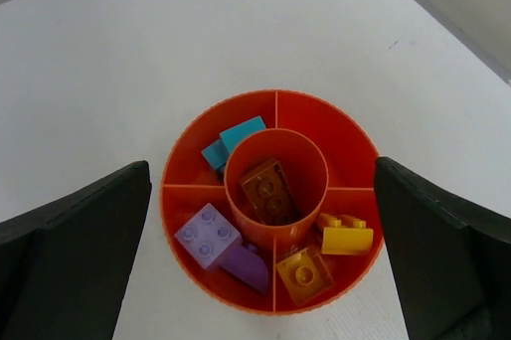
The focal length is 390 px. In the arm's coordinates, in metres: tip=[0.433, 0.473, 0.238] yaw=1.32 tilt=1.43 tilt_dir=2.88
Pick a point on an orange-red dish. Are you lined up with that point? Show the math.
Orange-red dish: at (352, 123)
Spot straight below the gripper: (258, 233)
Gap right in the image: about 0.064 m
Gap up in the image: about 0.076 m
Image right, in the arm's axes = (cos(yaw), sin(yaw)) = (cos(1.32), sin(1.32)) = (0.248, 0.969)
Image up, in the arm's axes = (-sin(yaw), cos(yaw)) = (-0.969, 0.248)
Move = gap right * image right + gap up * image up = 0.064 * (0.248, 0.969) + 0.076 * (-0.969, 0.248) = (-0.058, 0.081) m
New position = tip + move = (0.433, 0.473) + (-0.058, 0.081) = (0.375, 0.554) m
Length of the move = sqrt((-0.058)^2 + 0.081^2) = 0.100 m
Lined up (within 0.02 m)? 0.100 >= 0.02, so no
